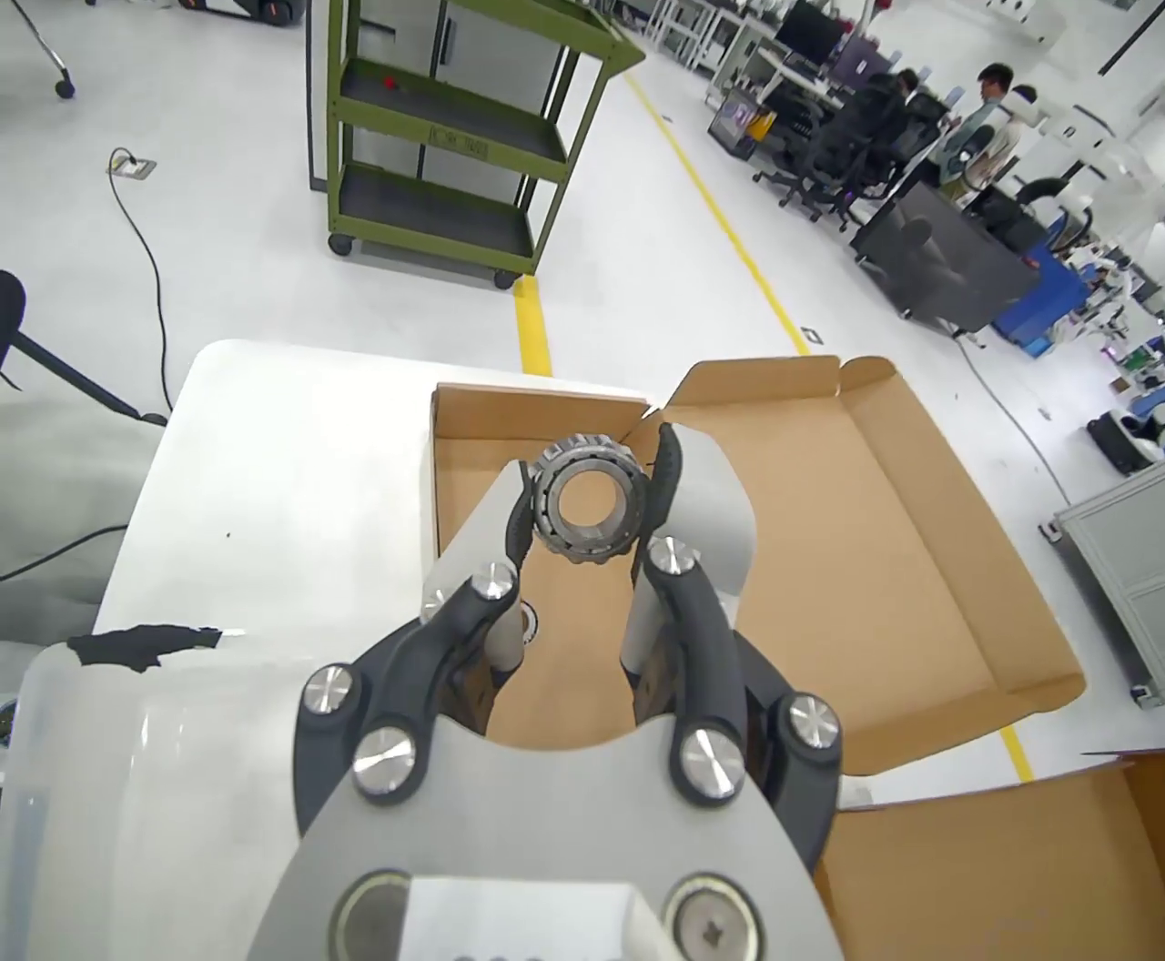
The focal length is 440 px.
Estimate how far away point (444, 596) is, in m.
0.09
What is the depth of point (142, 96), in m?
1.40
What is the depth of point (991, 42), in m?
3.66
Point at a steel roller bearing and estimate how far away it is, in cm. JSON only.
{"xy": [576, 455], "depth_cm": 12.0}
